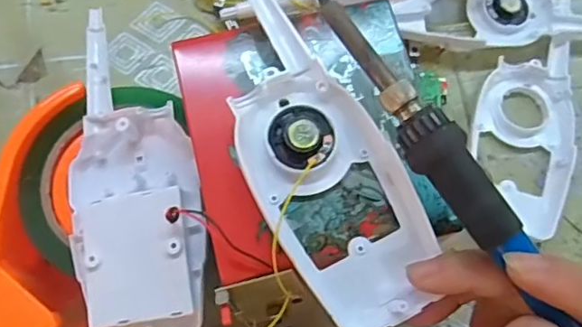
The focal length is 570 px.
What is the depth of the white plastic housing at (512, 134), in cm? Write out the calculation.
Edge pixels: (532, 59), (540, 241)
Actual size: about 11.0 cm
Apparent size = sqrt((540 - 532)^2 + (241 - 59)^2) = 182 px
Depth = focal length * actual size / apparent size = 570 * 11.0 / 182 = 34.5 cm
